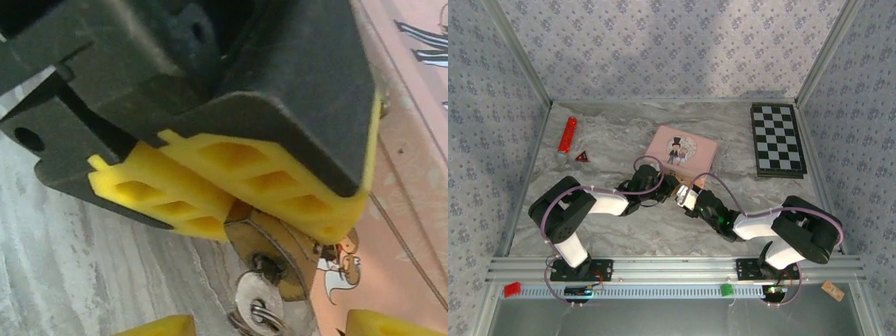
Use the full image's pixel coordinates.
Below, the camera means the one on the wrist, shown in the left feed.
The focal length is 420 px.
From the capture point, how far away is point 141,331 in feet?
0.275

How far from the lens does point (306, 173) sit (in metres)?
0.072

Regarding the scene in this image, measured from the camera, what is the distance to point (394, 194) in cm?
13.3

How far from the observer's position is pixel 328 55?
0.241 feet

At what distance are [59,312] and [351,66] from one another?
0.379 ft

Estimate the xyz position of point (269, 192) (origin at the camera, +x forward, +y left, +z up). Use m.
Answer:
(0.081, -0.009, -0.005)

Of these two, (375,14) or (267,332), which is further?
(375,14)

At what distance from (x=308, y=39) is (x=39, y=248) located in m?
0.117

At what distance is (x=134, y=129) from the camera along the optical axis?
6.5 cm

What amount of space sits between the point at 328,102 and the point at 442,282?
3.27 inches

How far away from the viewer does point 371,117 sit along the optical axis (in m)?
0.087

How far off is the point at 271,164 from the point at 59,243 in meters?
0.103

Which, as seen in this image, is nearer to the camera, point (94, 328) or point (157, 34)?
point (157, 34)

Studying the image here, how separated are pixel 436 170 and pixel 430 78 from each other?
0.040 m

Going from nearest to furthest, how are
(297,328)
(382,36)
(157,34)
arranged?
1. (157,34)
2. (382,36)
3. (297,328)

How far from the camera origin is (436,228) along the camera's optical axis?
12.0 cm

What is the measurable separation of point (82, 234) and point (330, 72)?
0.112 metres

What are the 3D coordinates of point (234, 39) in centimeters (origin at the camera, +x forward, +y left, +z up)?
(6.7, -0.2, 2.0)

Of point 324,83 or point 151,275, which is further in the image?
point 151,275

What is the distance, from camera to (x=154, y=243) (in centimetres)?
16.0

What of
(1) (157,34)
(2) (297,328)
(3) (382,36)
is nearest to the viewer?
(1) (157,34)

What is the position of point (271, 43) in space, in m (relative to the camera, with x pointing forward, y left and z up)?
(0.065, -0.008, 0.019)

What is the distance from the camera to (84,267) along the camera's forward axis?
5.76 inches
